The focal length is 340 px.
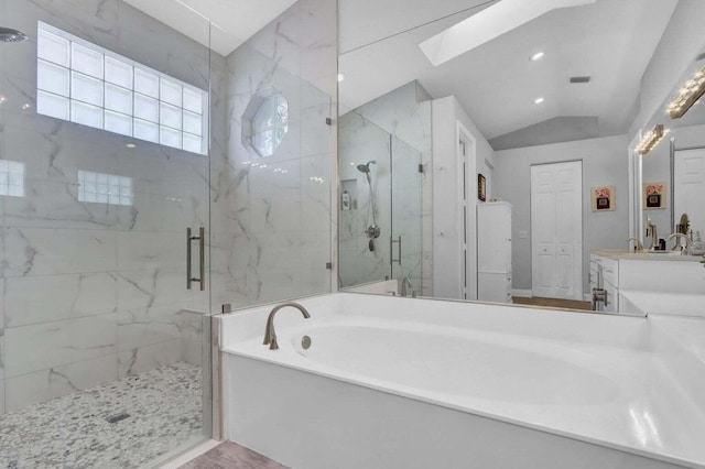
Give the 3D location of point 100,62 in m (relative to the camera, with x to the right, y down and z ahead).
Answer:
(-1.69, -1.15, 2.29)

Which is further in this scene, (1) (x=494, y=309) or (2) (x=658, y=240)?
(1) (x=494, y=309)

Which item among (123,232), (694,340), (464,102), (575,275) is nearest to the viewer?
(694,340)

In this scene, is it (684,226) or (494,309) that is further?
(494,309)

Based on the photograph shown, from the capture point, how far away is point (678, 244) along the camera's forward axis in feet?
4.76

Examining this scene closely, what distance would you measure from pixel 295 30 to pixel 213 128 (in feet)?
3.36

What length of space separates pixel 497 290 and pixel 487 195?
20.8 inches

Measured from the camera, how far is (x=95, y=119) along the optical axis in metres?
2.28

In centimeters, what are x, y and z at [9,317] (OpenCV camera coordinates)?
(-195, 47, 195)

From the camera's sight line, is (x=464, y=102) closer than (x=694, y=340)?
No

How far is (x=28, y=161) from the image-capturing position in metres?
1.99

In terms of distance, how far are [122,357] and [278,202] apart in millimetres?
1518

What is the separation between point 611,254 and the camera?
63.7 inches

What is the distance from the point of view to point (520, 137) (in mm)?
1818

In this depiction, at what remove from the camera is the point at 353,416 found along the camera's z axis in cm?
124

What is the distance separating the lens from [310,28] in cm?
268

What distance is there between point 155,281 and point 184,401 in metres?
0.93

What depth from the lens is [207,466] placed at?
1453 millimetres

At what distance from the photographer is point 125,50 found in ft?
7.88

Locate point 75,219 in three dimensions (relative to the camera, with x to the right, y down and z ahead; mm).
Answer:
(-1786, -96, 2209)

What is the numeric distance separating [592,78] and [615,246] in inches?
32.0

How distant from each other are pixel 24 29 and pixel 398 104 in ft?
7.36

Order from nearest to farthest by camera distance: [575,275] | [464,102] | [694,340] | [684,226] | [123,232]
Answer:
[694,340]
[684,226]
[575,275]
[464,102]
[123,232]
